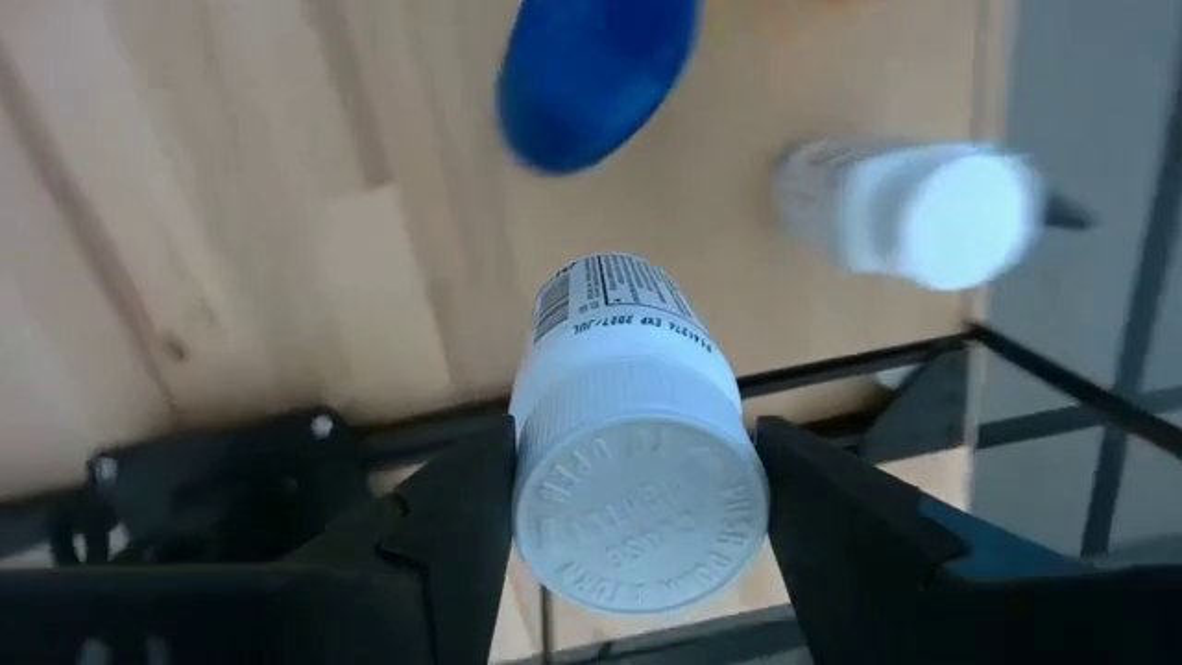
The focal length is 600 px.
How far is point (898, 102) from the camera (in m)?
0.236
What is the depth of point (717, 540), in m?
0.103
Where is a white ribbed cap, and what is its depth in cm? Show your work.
Pixel: (641, 483)
Endpoints: (640, 359), (640, 612)
Size in the image = 612 - 359 = 253 px
Actual size ≈ 4.5 cm
Depth = focal length × actual size / size in the image = 600 × 4.5 / 253 = 10.7 cm
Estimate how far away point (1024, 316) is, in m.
1.321
